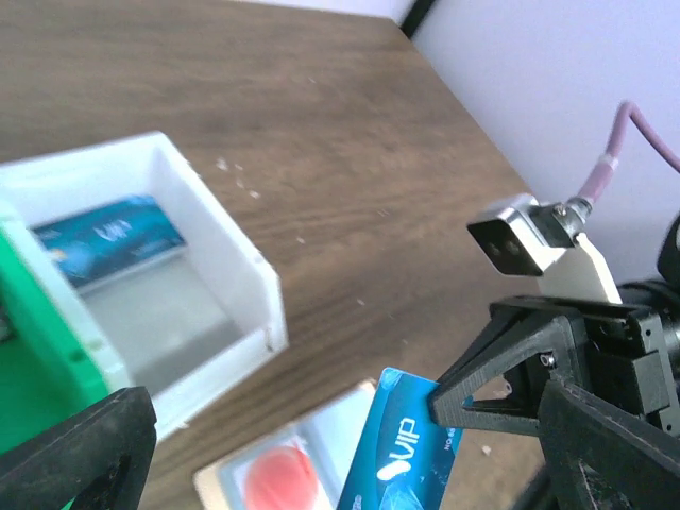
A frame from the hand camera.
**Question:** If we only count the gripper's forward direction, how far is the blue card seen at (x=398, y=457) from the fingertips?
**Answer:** 7.5 cm

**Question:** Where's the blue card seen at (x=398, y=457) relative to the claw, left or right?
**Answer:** right

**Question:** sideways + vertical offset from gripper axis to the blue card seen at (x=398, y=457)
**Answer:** right by 2.7 cm, down by 10.6 cm

